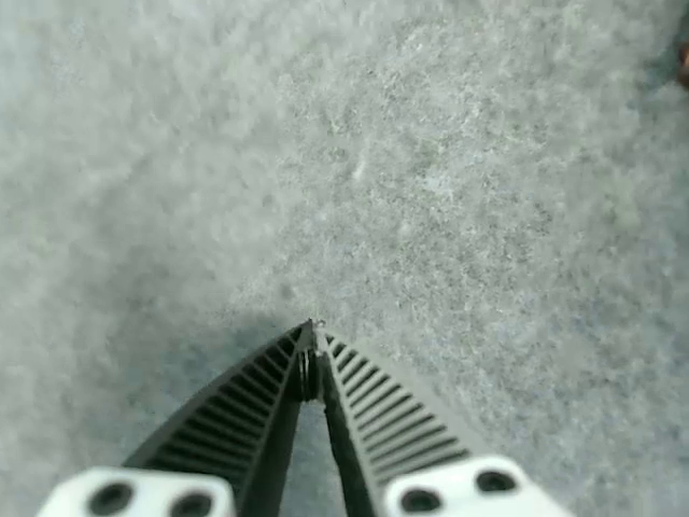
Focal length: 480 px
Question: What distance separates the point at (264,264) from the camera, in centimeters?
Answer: 16.7

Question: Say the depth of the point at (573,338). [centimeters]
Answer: 13.4

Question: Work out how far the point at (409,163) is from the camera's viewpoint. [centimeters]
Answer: 15.8

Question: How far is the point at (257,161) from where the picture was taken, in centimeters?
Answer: 17.5

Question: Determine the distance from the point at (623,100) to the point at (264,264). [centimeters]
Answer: 12.2

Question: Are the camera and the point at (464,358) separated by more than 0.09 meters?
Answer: yes

